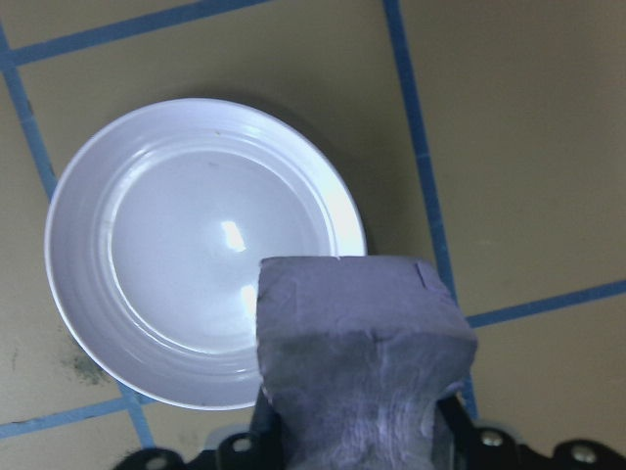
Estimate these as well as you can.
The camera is 12 in above the table.
